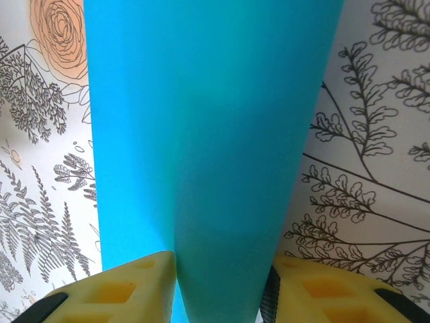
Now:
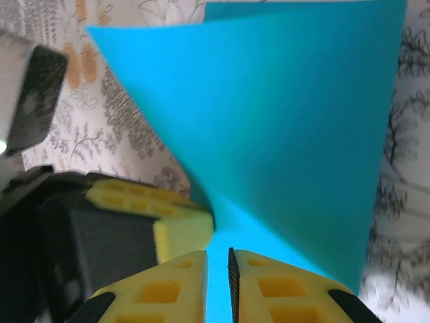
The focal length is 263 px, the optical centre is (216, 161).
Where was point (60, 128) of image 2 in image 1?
out of view
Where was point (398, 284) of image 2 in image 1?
hidden
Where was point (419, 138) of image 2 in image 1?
[398, 128]
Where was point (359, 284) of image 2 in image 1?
hidden
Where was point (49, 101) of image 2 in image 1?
out of view
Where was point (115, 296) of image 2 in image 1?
on the gripper
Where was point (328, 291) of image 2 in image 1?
on the gripper
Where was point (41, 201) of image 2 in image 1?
out of view
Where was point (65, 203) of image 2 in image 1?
out of view
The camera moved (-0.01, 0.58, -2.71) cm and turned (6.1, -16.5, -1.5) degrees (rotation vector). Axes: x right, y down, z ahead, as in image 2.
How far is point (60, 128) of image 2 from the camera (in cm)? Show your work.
Match in image 1: out of view, so can't triangulate
Depth ~ 29.9 cm
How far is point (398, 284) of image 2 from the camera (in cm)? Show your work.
Match in image 1: hidden, so can't triangulate
Depth ~ 8.5 cm
